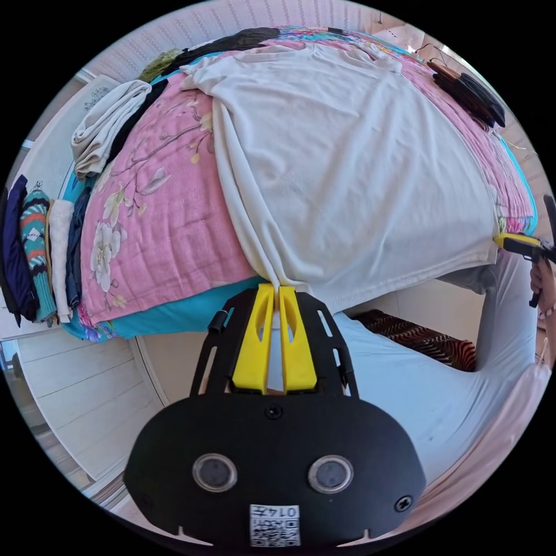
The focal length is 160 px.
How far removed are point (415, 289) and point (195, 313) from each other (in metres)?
0.954

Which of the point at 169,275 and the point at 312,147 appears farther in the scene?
the point at 169,275

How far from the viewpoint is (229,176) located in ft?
0.482

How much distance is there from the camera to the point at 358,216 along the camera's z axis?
155 millimetres

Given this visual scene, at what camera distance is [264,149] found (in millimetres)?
154

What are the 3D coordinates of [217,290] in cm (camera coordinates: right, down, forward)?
(-7.9, 0.9, 19.3)

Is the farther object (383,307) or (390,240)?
(383,307)

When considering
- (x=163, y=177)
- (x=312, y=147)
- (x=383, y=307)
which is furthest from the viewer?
(x=383, y=307)

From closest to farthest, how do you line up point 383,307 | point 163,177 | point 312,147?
point 312,147
point 163,177
point 383,307

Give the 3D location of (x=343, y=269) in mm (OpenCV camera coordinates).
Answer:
(69, -15, 174)

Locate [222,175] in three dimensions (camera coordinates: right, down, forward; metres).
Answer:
(-0.065, -0.117, 0.148)

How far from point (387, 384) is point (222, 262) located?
239mm

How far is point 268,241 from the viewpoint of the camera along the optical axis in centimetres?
16.1

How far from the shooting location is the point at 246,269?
0.177 m

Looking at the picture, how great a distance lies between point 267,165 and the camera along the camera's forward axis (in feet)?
0.511

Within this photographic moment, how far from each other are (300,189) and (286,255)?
73 mm

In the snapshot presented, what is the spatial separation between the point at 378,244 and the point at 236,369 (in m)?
0.179

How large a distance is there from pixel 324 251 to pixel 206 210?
0.458ft

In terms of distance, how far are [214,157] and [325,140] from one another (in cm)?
13.6

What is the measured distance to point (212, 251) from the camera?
0.172 m

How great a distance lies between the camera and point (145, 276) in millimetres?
184

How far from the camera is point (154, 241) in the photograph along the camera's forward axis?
173mm
